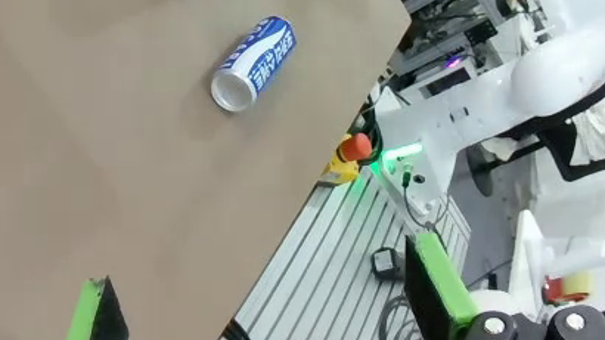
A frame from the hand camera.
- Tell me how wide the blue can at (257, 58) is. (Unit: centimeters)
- Probably around 4.8 cm.
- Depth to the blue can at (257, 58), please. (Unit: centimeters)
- Its depth is about 54.7 cm.
